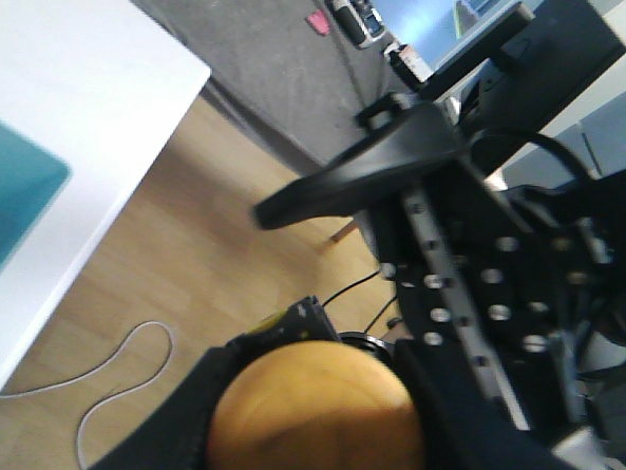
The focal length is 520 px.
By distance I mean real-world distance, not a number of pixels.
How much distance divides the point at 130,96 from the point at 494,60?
2.261 feet

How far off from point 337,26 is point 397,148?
3.173 ft

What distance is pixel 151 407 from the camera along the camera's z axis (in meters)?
1.080

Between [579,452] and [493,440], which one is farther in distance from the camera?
[579,452]

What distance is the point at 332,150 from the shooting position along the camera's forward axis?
2.878 feet

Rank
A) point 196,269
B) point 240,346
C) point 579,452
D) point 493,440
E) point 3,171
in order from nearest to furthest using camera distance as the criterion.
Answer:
point 493,440, point 240,346, point 579,452, point 3,171, point 196,269

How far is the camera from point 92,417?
3.290 feet

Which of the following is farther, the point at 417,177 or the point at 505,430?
the point at 417,177

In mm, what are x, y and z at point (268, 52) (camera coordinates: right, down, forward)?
(-76, -312, 874)

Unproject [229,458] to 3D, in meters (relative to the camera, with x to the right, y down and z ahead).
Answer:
(-0.013, 0.034, 0.080)

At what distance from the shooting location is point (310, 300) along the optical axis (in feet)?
0.350

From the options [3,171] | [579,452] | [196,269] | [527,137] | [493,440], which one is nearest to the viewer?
[493,440]

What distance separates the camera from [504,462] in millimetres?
68

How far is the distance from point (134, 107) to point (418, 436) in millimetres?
622

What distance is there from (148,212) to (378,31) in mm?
676

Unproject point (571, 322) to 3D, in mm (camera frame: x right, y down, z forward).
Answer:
(95, 32, 191)

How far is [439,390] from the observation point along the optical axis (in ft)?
0.285

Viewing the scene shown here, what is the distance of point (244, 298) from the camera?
1331 millimetres

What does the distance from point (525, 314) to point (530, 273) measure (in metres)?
0.016

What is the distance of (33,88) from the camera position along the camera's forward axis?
0.553m

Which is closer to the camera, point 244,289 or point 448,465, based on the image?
point 448,465

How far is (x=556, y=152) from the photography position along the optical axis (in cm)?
19.7

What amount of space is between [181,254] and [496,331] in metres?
1.139
